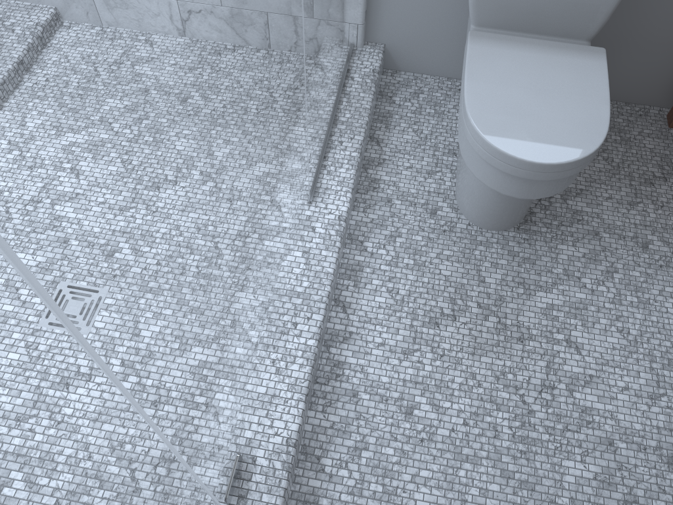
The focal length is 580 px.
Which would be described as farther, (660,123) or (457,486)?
(660,123)

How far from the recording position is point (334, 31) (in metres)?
2.61

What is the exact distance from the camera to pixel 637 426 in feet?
4.73

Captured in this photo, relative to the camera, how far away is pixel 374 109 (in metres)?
2.03

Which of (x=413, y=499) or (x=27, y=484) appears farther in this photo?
(x=27, y=484)

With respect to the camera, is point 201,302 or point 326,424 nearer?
point 326,424

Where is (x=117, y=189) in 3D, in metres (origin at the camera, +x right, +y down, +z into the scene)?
(-0.80, -0.23, 2.13)

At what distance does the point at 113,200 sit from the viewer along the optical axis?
6.95 ft

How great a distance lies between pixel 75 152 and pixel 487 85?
163 cm

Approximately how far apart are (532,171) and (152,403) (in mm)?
1239

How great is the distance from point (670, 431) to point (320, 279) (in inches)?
37.3

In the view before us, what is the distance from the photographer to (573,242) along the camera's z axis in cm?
174

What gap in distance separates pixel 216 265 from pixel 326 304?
17.4 inches

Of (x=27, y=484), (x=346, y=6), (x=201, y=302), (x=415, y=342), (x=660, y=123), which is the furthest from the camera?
(x=346, y=6)

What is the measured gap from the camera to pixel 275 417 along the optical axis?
4.37 ft

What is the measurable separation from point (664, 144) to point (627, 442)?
1.07m

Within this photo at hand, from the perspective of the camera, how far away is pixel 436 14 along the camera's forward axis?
1928mm

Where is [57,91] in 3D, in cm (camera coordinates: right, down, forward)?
(-116, -67, 242)

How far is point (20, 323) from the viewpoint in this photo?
6.92 feet

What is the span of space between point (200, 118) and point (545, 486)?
160cm

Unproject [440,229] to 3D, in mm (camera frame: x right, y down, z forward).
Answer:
(314, -70, 1759)

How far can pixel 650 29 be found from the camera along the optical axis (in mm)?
1834

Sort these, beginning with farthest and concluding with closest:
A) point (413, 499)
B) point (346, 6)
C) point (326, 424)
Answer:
point (346, 6)
point (326, 424)
point (413, 499)
